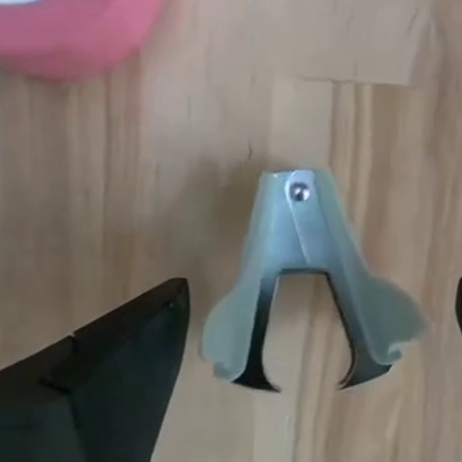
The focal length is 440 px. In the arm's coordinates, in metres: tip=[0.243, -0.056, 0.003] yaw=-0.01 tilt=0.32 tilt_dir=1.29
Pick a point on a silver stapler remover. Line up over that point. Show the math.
Silver stapler remover: at (300, 241)
Where the gripper would land: (331, 293)
Error right in the image ~ -0.007 m
Error up in the image ~ 0.013 m
Image right, in the arm's axes = (cos(yaw), sin(yaw)) = (cos(-0.01), sin(-0.01)) = (1.000, -0.010)
Image up, in the arm's axes = (-sin(yaw), cos(yaw)) = (0.010, 1.000)
Move = error right * image right + error up * image up = -0.007 * (1.000, -0.010) + 0.013 * (0.010, 1.000) = (-0.007, 0.013) m
New position = tip + move = (0.243, -0.056) + (-0.007, 0.013) = (0.236, -0.043) m
Distance to move = sqrt((-0.007)**2 + 0.013**2) = 0.015 m
Lined up before the move (within 0.02 m)? 0.015 < 0.02, so yes
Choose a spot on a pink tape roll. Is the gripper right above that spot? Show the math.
Pink tape roll: at (57, 30)
Where the gripper would land: (331, 293)
Error right in the image ~ -0.061 m
Error up in the image ~ 0.059 m
Image right, in the arm's axes = (cos(yaw), sin(yaw)) = (cos(-0.01), sin(-0.01)) = (1.000, -0.010)
Image up, in the arm's axes = (-sin(yaw), cos(yaw)) = (0.010, 1.000)
Move = error right * image right + error up * image up = -0.061 * (1.000, -0.010) + 0.059 * (0.010, 1.000) = (-0.060, 0.060) m
New position = tip + move = (0.243, -0.056) + (-0.060, 0.060) = (0.183, 0.004) m
Distance to move = sqrt((-0.060)**2 + 0.060**2) = 0.085 m
Lined up (within 0.02 m)? 0.085 >= 0.02, so no
